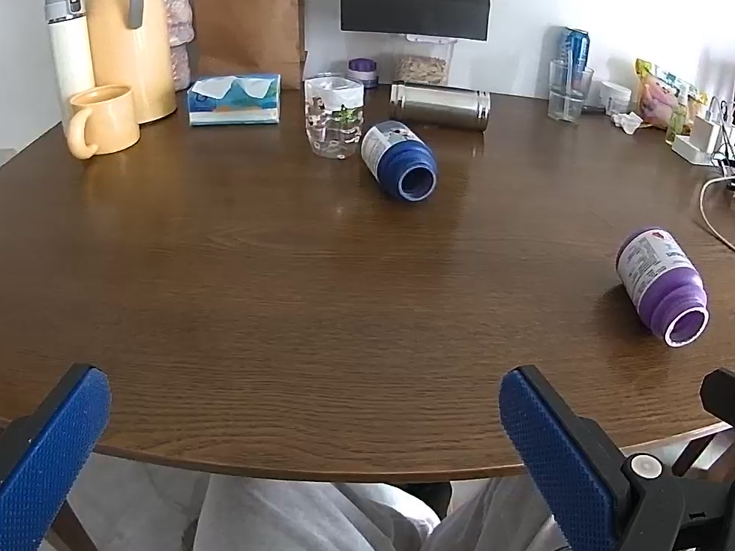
Q: Where along the depth axis is the yellow jug, counting from the camera (centimeters)?
A: 58.6
Q: How much jaw opening does the dark blue cup require (centimeters)?
A: 6.3
Q: Give me the depth of the dark blue cup. I need it in centimeters.
A: 42.9
